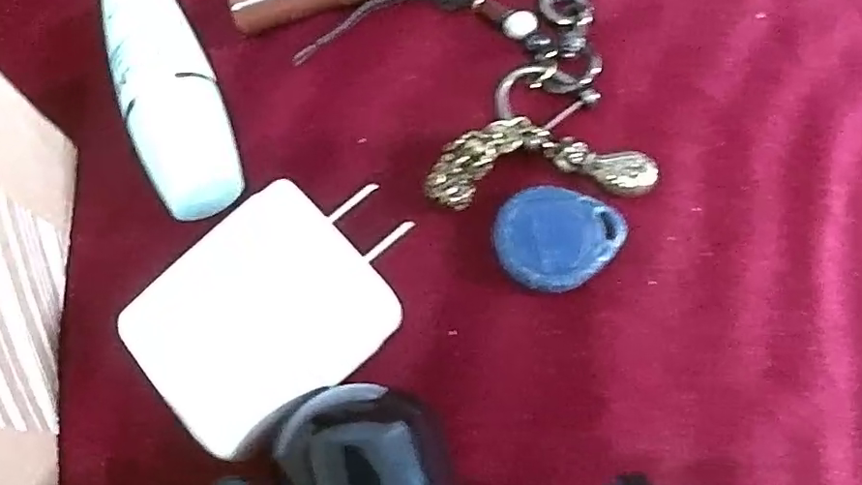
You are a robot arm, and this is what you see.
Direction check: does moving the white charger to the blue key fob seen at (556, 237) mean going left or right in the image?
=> Right.
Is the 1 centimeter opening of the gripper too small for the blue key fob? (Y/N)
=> Y.
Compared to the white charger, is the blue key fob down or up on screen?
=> Up.
